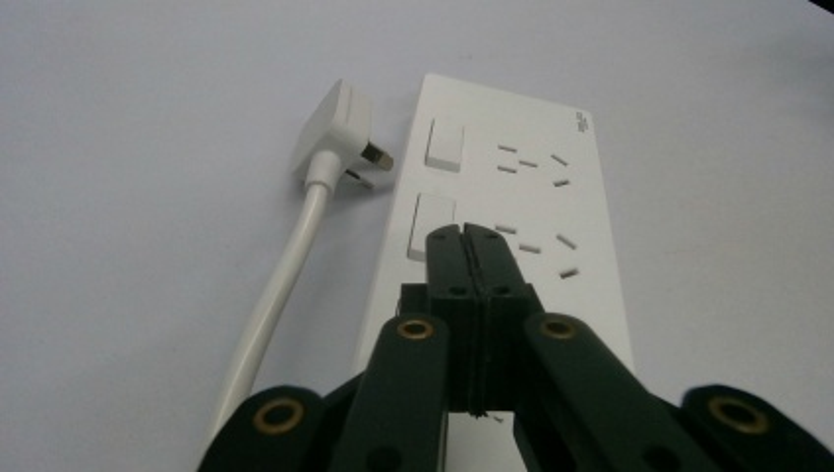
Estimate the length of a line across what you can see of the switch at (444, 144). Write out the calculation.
True span: about 1.4 cm
Edges: (428, 142), (461, 147)
Apparent span = sqrt((461 - 428)^2 + (147 - 142)^2) = 33 px
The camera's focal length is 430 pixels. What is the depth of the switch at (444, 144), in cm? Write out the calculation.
Depth = focal length * true span / apparent span = 430 * 1.4 / 33 = 18.2 cm
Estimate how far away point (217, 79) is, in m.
0.213
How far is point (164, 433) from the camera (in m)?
0.122
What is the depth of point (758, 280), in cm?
19.7
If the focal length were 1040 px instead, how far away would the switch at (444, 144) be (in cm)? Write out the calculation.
Depth = focal length * true span / apparent span = 1040 * 1.4 / 33 = 44.1 cm
